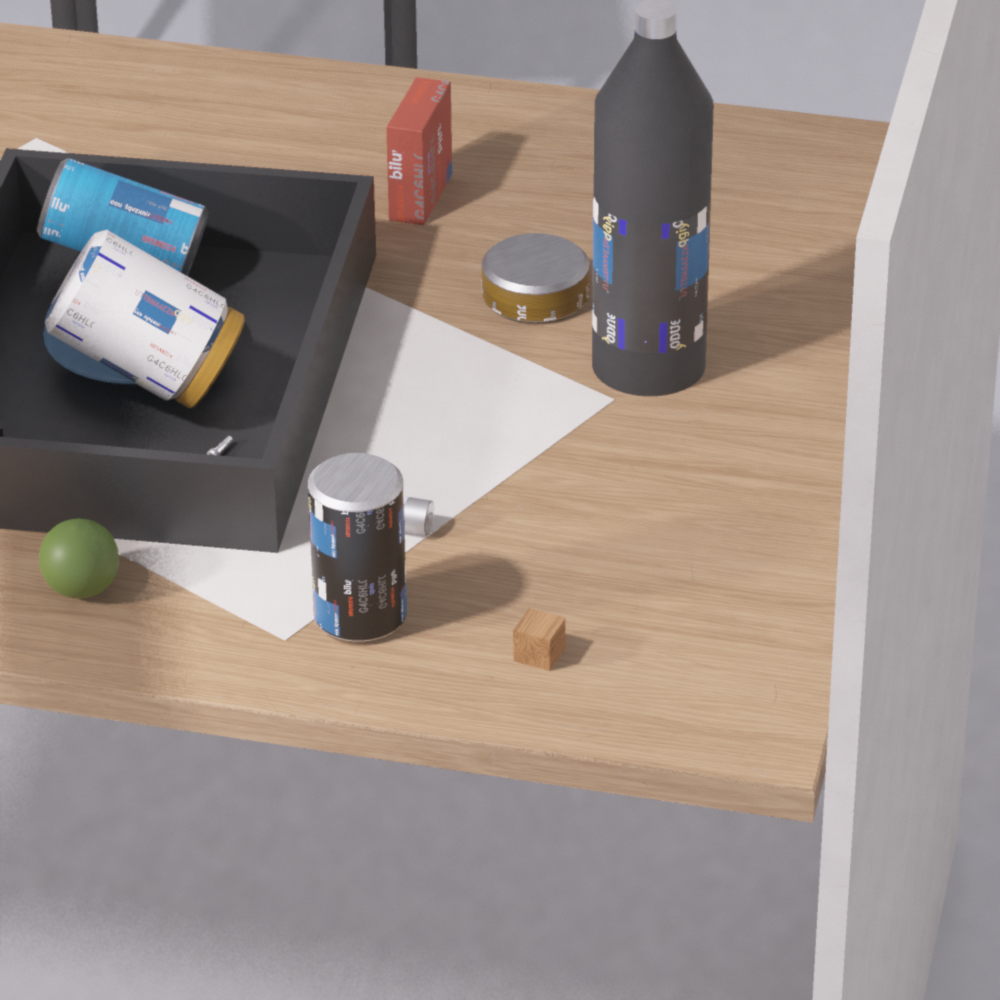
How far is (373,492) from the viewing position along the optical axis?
104.17 inches

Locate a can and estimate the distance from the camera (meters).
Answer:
(357,547), 2.655 meters

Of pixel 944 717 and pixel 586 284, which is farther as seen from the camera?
pixel 944 717

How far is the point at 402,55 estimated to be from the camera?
4.364 meters

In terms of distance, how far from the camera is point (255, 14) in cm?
504.9

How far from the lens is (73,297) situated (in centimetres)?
283.2

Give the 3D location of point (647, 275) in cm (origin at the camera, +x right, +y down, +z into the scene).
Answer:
(11.0, -16.7, 288.6)

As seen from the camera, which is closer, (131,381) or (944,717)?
(131,381)

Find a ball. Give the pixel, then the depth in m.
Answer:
(79, 558), 2.716 m

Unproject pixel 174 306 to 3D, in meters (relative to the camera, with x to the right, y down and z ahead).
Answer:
(-0.240, -0.143, 2.849)

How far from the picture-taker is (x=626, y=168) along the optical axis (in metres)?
2.837

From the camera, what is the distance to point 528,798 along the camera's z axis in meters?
3.790

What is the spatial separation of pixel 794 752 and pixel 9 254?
0.851 m

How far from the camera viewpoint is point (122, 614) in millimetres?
2738

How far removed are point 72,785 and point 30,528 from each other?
1.032 metres

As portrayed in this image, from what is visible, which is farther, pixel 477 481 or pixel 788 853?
pixel 788 853

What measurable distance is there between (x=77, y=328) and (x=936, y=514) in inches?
26.16

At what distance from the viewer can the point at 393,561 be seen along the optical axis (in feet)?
8.782

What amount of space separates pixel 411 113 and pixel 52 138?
339 millimetres
